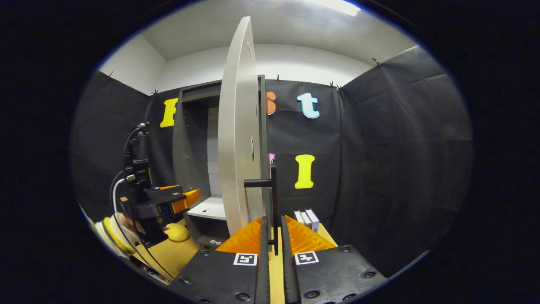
the point at x=313, y=76 camera range:
1.04 m.
the point at x=329, y=189/the point at x=380, y=125 closer to camera:
The point at x=380, y=125.
camera-to-point at x=172, y=178 distance:
0.85 m.
sensor-to-point at x=217, y=89 distance:
0.39 m.
the point at x=181, y=129 z-depth:
0.39 m.
the point at x=338, y=176 camera distance:
0.95 m.
3D distance between the point at x=313, y=76 and the point at x=329, y=189:
1.12 m.
